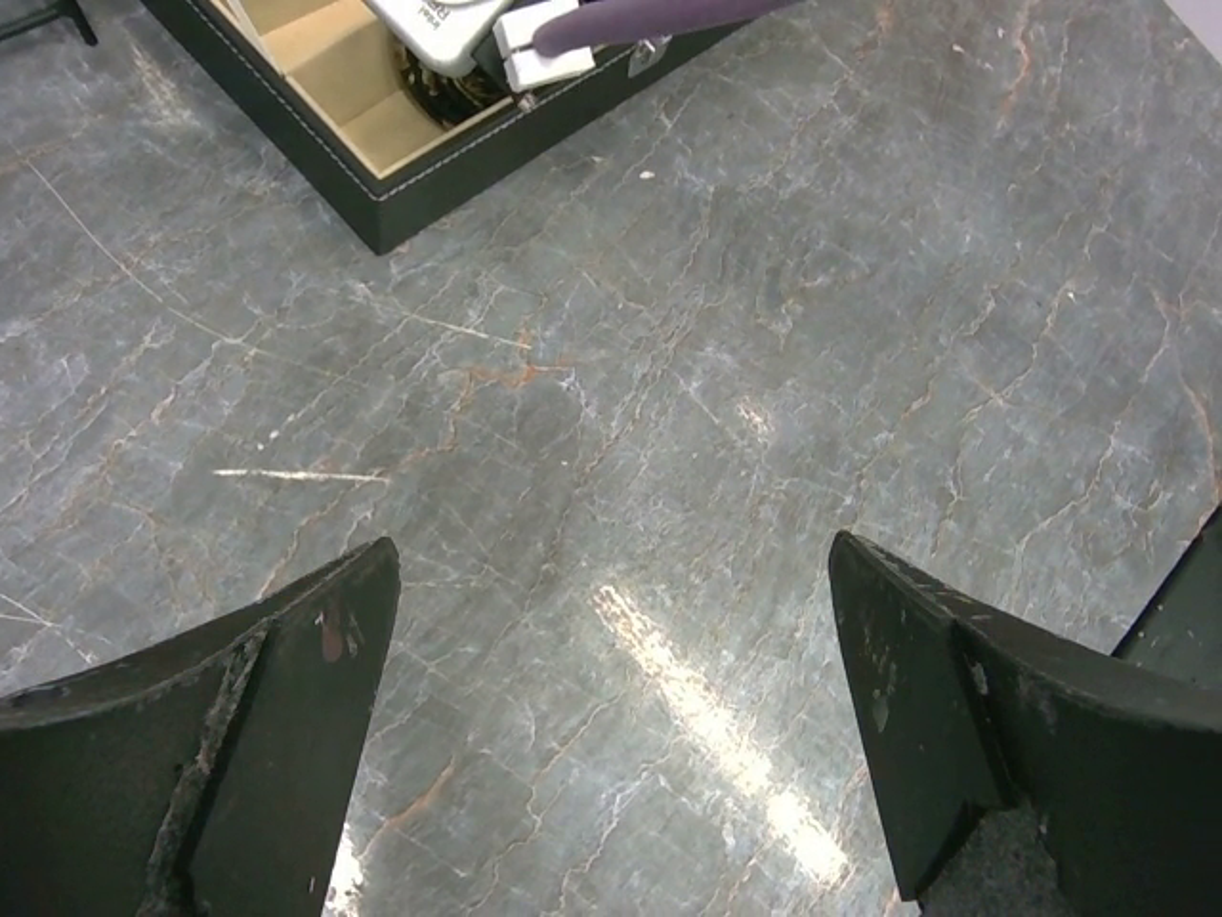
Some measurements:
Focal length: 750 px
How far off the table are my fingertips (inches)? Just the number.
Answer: 7.0
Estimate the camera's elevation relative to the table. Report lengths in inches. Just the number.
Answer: 12.6
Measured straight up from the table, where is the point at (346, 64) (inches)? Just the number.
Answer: 1.4
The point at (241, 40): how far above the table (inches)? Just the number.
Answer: 1.8
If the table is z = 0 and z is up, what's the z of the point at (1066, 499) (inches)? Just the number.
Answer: 0.0
